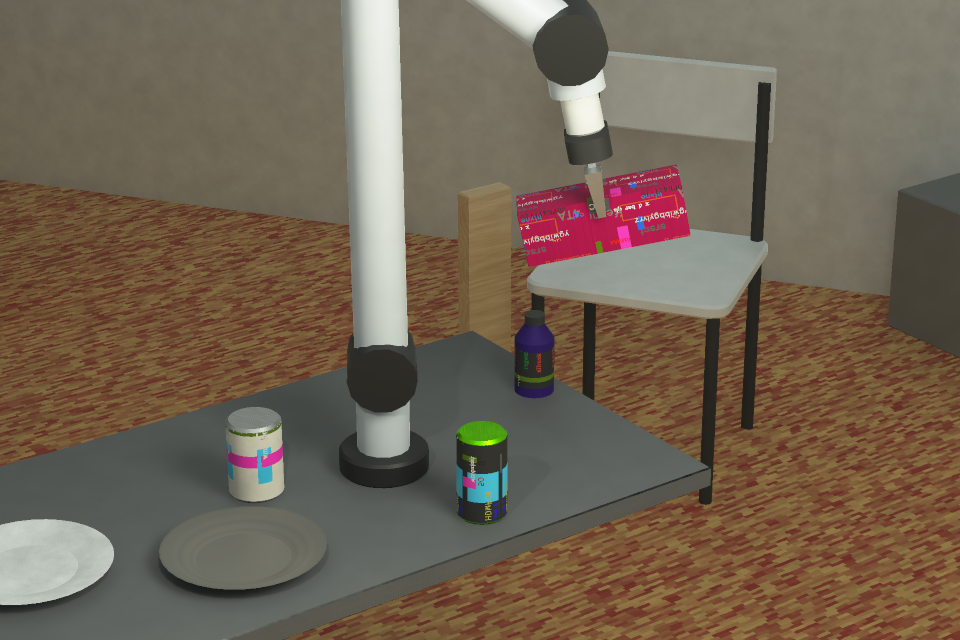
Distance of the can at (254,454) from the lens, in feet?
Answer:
It's 9 ft away.
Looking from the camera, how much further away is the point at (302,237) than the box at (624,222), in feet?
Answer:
Depth difference is 11 ft.
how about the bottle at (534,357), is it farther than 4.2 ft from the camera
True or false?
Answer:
true
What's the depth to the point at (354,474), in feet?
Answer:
The depth is 9 ft.
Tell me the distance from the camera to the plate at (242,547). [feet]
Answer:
It's 9 ft away.
